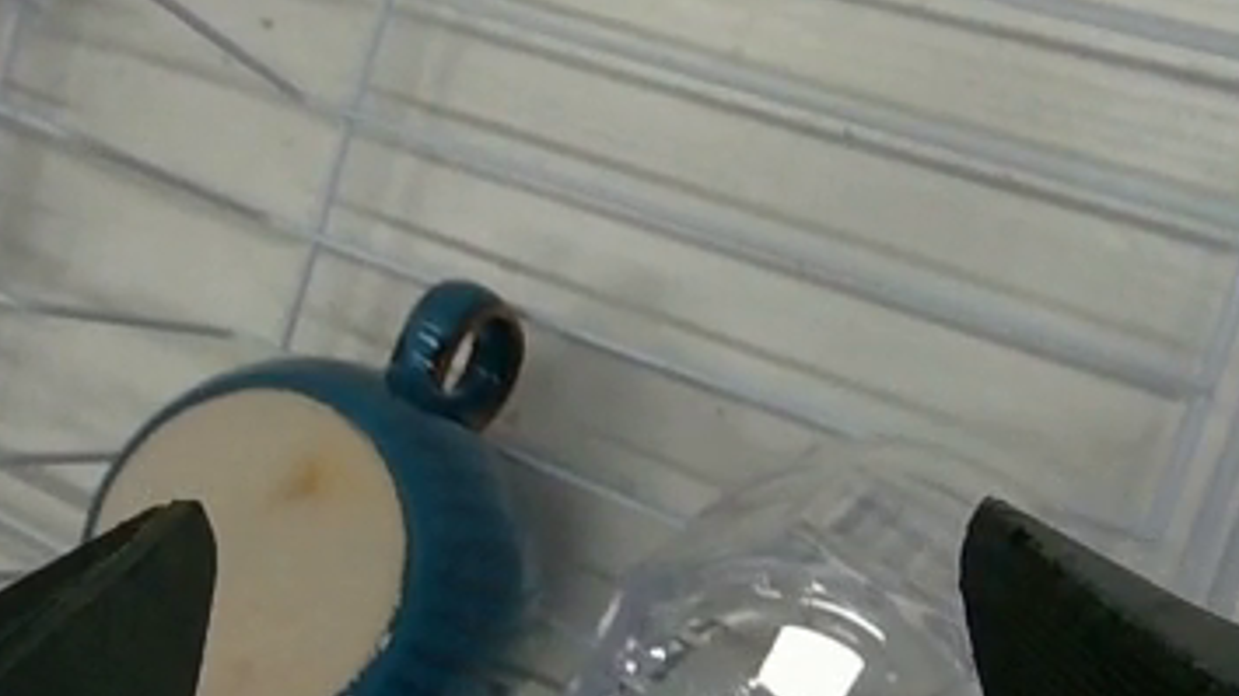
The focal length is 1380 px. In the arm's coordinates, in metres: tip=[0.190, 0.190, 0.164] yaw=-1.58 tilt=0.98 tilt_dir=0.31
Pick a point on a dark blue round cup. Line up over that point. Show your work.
Dark blue round cup: at (428, 687)
Going straight down, the gripper lands at: (892, 450)
Offset right in the image ≈ -0.061 m
Offset up in the image ≈ -0.039 m
Image right, in the arm's axes = (cos(yaw), sin(yaw)) = (cos(-1.58), sin(-1.58)) = (-0.009, -1.000)
Image up, in the arm's axes = (-sin(yaw), cos(yaw)) = (1.000, -0.009)
Move = offset right × image right + offset up × image up = -0.061 × (-0.009, -1.000) + (-0.039) × (1.000, -0.009) = (-0.038, 0.061) m
Target = tip + move = (0.190, 0.190) + (-0.038, 0.061) = (0.152, 0.251) m
Distance to move = √((-0.038)² + 0.061²) = 0.072 m
Lined up before the move (within 0.02 m)? 0.072 ≥ 0.02, so no
